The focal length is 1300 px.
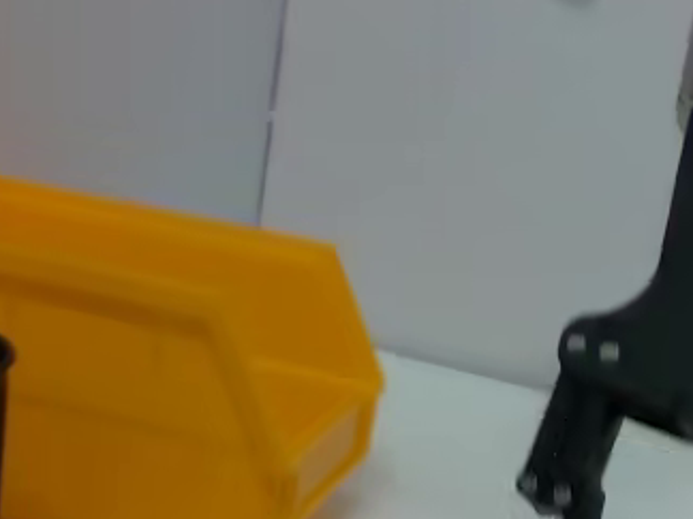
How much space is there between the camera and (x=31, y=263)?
49.7 centimetres

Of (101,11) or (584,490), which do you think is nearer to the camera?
(584,490)

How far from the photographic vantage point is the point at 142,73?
2.520ft

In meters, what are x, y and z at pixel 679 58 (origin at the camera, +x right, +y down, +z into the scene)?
(0.209, -0.126, 0.828)

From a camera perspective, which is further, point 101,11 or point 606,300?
point 606,300

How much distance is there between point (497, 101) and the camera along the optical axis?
0.87 meters

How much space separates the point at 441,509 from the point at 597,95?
0.34 m

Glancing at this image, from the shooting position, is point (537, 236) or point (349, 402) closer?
point (349, 402)

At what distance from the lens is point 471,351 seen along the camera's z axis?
90.3 cm

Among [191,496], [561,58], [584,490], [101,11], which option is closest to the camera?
[584,490]

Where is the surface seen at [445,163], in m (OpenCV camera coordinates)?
(0.068, -0.065, 0.891)

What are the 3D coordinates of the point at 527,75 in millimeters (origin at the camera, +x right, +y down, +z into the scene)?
(119, -120, 865)

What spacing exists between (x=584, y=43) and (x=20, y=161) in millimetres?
374

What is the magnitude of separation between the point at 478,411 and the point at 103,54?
308mm

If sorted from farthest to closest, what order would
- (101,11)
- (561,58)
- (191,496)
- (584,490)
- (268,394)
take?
(561,58) → (101,11) → (268,394) → (191,496) → (584,490)

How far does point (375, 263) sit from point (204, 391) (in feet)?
1.44

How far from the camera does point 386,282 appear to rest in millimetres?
918

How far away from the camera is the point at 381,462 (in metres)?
0.69

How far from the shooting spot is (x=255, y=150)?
92.4cm

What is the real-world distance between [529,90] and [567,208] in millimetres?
81

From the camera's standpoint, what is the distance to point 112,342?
0.50 m

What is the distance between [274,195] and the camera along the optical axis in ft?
3.07

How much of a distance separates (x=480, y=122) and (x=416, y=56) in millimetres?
62
